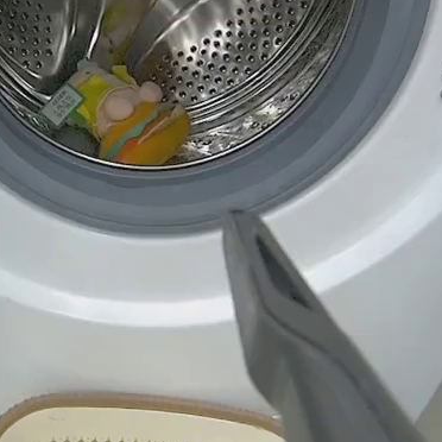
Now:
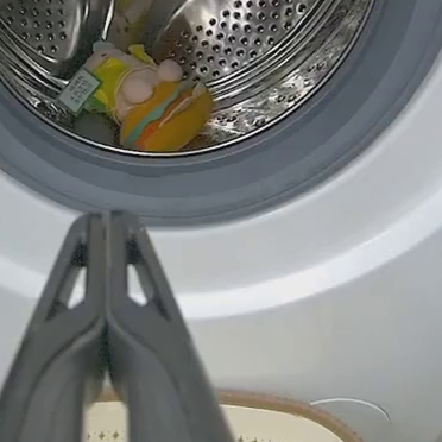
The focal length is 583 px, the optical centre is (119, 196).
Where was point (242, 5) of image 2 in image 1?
[222, 34]
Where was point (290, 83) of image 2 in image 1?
[264, 111]
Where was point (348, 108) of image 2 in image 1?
[318, 130]
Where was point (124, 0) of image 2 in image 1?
[110, 22]
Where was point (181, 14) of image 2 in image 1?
[163, 40]
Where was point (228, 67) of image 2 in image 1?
[206, 93]
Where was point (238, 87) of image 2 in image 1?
[215, 112]
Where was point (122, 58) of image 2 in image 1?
[106, 77]
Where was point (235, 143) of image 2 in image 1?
[210, 160]
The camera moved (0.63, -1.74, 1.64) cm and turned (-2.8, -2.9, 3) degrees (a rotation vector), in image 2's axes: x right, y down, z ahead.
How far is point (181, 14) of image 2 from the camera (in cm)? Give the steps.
Same point in image 1: (163, 40)
Lens distortion: small
With the camera's turn undone = (163, 40) rotated by (2.8, 2.9, -3) degrees = (185, 5)
Shift in y = 5 - 14 = -9 px, too small to triangulate
Depth by eye ≈ 73.8 cm
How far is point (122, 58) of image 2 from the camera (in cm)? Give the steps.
Same point in image 1: (106, 77)
Lens distortion: small
With the camera's turn undone = (106, 77) rotated by (2.8, 2.9, -3) degrees = (128, 47)
Shift in y = 47 - 58 = -11 px
Pixels from centre = 47 - 196 = -149 px
Depth = (focal length * move down - pixels from centre * move ahead) / shift = (583 * (-1.74) - (-149) * 1.64) / (-11) = (-1014.42 - (-244.36)) / (-11) = -770.06 / (-11) = 70.0 cm
